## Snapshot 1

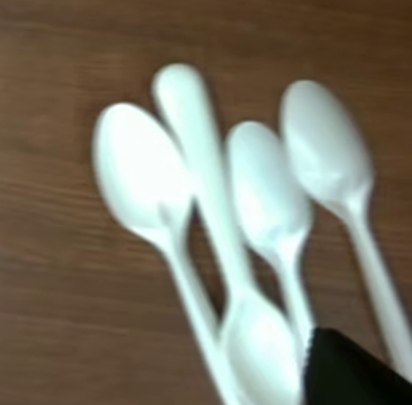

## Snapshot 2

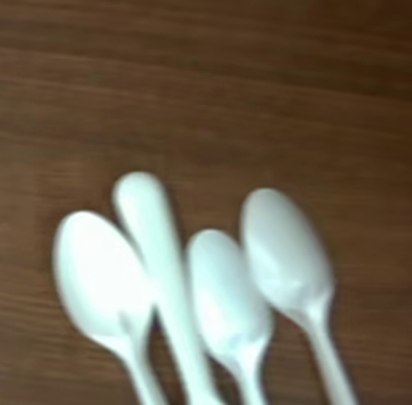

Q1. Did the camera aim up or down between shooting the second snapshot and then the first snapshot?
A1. Down.

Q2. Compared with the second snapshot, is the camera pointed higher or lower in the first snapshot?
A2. Lower.

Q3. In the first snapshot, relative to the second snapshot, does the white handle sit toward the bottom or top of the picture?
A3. Top.

